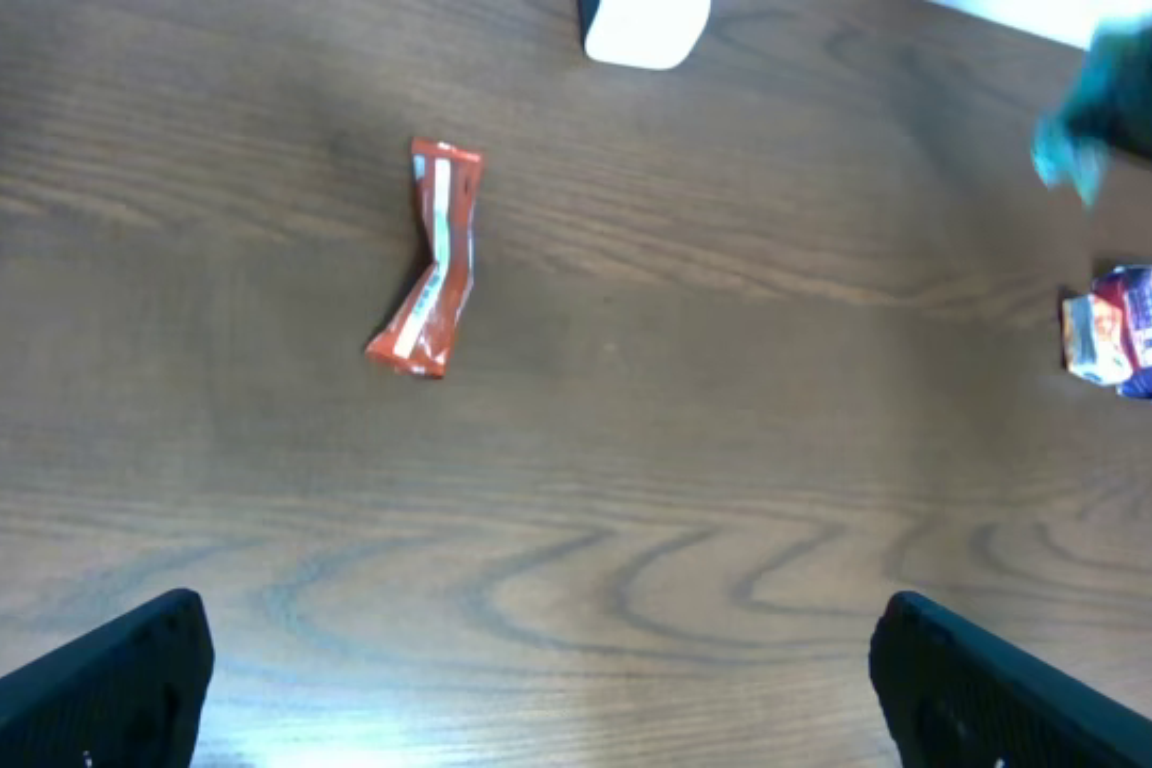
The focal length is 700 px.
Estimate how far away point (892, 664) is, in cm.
9.1
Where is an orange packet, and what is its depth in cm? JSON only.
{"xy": [414, 344], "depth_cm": 43.1}
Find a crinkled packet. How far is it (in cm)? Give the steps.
Position in the image: (1140, 327)
Opposite edges: (1140, 267), (1140, 397)
Size in pixels = 397 − 267 = 130 px
Physical size ≈ 12.1 cm
Depth = focal length × physical size / size in pixels = 700 × 12.1 / 130 = 65.2 cm
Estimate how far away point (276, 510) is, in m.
0.400
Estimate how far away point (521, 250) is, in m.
0.489
